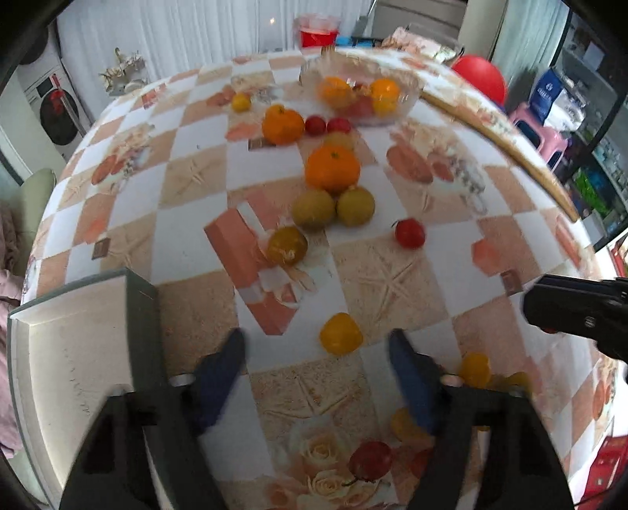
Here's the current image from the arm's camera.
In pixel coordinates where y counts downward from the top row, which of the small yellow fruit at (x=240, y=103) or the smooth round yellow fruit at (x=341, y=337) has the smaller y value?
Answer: the small yellow fruit
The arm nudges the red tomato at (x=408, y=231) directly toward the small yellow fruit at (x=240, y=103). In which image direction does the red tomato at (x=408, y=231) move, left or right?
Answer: left
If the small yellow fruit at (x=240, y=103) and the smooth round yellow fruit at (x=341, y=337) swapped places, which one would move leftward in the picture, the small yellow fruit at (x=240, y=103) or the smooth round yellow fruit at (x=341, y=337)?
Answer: the smooth round yellow fruit
